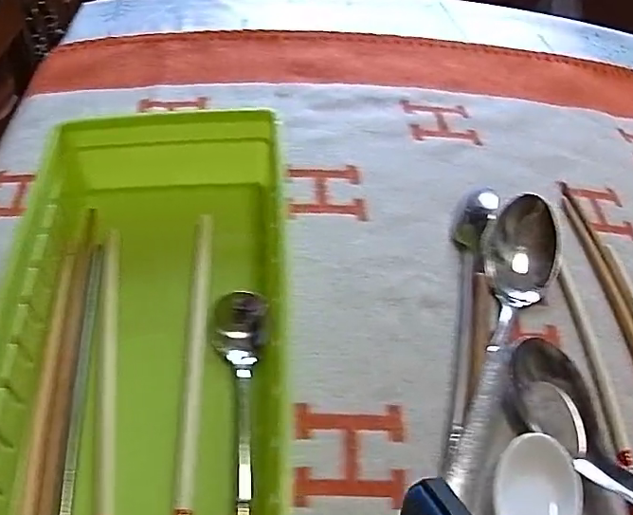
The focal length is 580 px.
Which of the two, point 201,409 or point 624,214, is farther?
point 624,214

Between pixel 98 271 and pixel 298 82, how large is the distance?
0.20 metres

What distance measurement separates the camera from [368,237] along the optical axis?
0.994ft

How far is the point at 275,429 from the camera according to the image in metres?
0.20

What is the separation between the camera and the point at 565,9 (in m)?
0.91

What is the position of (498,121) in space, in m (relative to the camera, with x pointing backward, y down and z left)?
(-0.381, -0.093, -0.129)

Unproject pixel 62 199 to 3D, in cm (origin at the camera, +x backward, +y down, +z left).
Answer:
(-27.7, -3.2, 12.8)

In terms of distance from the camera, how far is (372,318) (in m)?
0.27

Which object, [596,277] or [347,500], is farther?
[596,277]

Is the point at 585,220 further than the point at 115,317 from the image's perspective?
Yes

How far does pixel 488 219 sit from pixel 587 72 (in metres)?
0.25

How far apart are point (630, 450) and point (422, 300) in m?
0.13

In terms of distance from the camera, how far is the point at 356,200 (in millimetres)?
320

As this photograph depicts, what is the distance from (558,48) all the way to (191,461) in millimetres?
469

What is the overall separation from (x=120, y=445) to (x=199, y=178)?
154mm

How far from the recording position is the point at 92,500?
20.0 centimetres

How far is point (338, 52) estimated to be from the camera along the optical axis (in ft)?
1.39

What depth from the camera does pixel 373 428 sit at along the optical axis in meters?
0.23

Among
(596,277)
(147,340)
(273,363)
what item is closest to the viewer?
(273,363)

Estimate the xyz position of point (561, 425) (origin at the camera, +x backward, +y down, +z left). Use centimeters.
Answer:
(-24.0, 7.0, -11.4)

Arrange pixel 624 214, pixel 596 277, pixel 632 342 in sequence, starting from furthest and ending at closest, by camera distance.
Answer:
pixel 624 214 → pixel 596 277 → pixel 632 342

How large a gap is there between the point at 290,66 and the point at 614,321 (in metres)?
0.27

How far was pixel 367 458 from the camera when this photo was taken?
22.6 cm
